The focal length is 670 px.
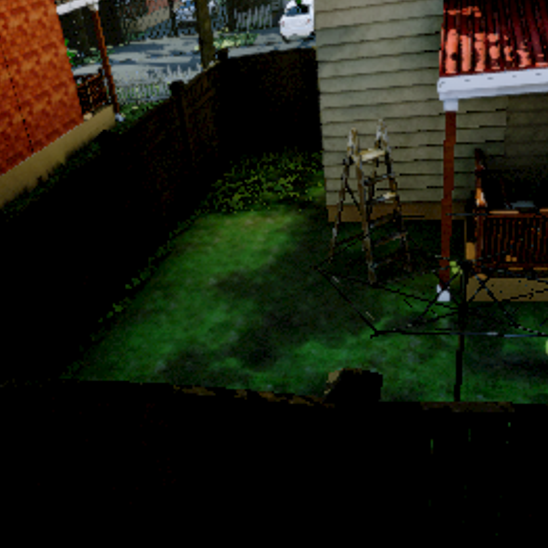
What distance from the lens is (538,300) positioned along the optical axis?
32.0 feet

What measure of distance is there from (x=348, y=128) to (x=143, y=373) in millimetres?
5870

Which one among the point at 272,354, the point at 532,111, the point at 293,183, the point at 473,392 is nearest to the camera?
the point at 473,392

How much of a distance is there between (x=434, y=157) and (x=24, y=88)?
35.0 ft

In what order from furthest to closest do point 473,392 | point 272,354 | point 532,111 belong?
1. point 532,111
2. point 272,354
3. point 473,392

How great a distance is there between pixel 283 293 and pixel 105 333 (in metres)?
2.88

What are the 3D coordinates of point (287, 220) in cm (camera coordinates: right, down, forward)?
(21, -95, 1350)

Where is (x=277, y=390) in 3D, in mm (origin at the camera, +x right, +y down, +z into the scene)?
(16, 1526, 8472)

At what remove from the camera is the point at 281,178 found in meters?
15.7

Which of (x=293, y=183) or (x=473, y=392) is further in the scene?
(x=293, y=183)

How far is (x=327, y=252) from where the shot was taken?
39.4ft

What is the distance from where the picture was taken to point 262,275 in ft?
37.6

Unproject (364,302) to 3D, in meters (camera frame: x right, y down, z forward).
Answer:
(1.33, 0.49, 10.27)

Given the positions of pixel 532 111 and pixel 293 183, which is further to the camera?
pixel 293 183

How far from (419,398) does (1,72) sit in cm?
1325

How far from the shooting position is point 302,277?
11.2 m

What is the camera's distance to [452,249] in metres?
11.5

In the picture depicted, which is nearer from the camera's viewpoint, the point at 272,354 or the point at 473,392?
the point at 473,392

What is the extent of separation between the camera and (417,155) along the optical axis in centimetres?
1226

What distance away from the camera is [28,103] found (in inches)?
682

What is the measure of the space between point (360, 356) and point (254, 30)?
32.6 meters

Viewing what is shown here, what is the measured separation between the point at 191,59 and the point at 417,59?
78.1ft

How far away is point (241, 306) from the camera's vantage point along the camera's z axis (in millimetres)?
10562
